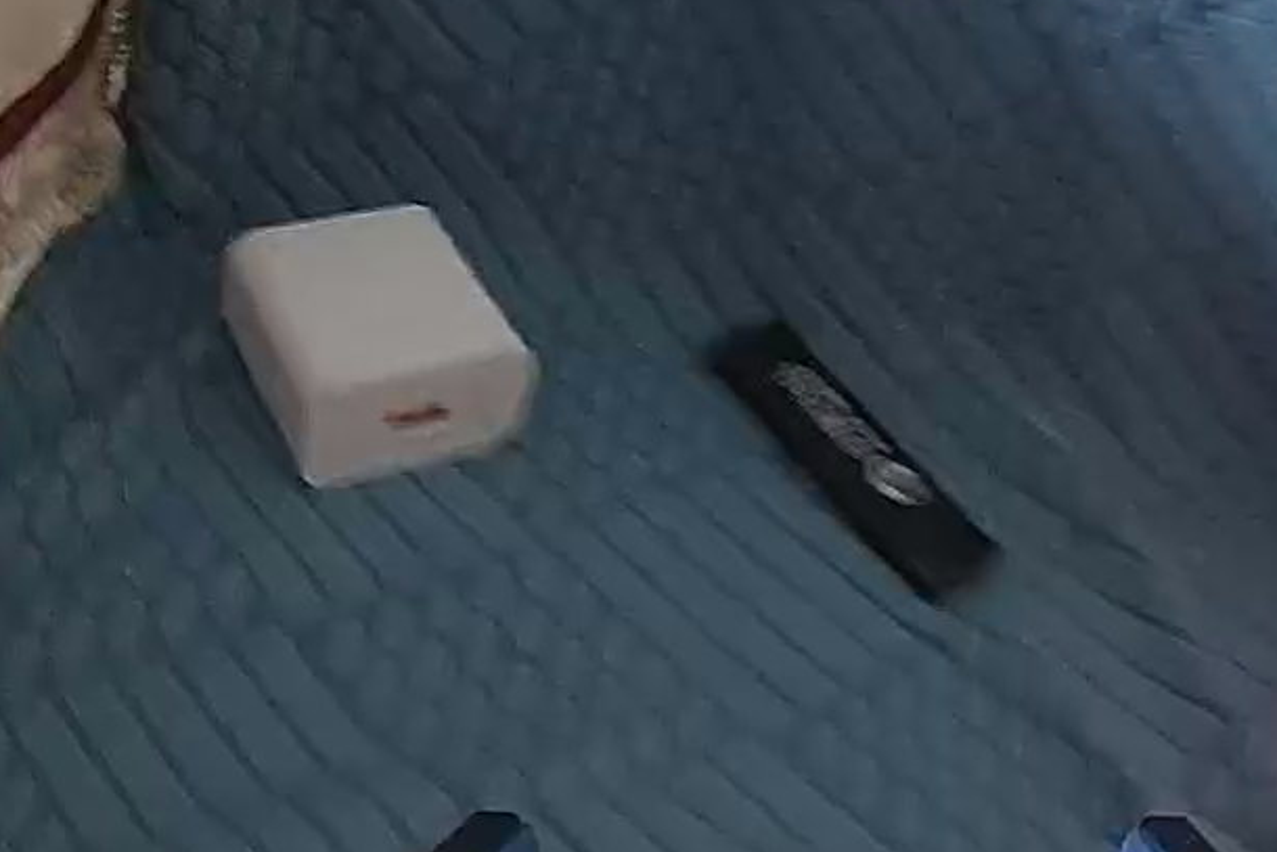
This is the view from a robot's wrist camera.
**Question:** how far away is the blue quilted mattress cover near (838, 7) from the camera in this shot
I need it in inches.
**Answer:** around 12.5 in

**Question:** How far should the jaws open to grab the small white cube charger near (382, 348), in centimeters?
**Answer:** around 5.0 cm

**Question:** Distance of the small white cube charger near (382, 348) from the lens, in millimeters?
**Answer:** around 281 mm

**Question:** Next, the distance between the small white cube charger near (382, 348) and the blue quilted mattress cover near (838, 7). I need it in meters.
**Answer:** around 0.118 m

